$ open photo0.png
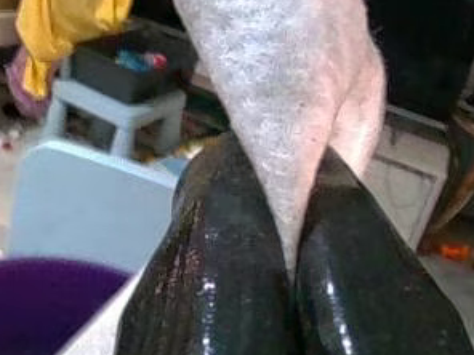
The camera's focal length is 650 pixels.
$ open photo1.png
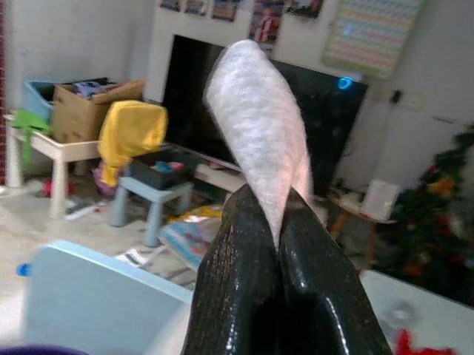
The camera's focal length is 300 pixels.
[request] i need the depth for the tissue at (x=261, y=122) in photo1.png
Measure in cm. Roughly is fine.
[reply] about 8 centimetres
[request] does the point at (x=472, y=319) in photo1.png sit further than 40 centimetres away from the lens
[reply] yes
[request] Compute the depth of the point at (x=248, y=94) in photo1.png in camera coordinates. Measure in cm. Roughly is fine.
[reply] about 8 centimetres
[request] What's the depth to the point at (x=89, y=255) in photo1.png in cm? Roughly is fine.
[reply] about 43 centimetres
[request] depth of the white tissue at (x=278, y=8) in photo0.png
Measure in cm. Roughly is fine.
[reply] about 7 centimetres
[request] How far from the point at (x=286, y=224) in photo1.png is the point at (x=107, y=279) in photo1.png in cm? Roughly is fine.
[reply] about 41 centimetres
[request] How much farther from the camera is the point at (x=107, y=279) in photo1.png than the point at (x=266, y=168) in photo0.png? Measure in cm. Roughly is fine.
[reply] 34 centimetres
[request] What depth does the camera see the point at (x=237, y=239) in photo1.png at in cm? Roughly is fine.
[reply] about 6 centimetres
